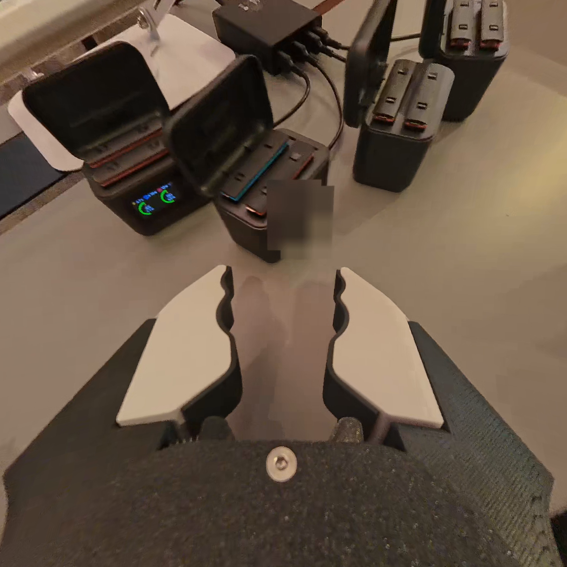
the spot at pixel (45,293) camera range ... 8.1 inches
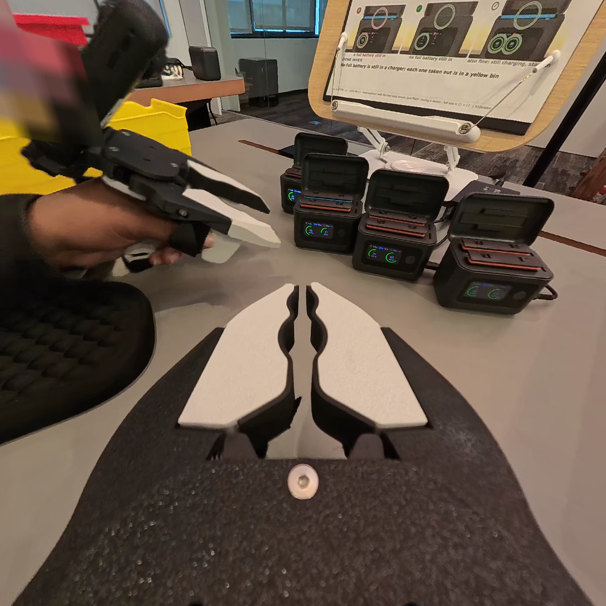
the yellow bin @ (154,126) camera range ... 14.2 inches
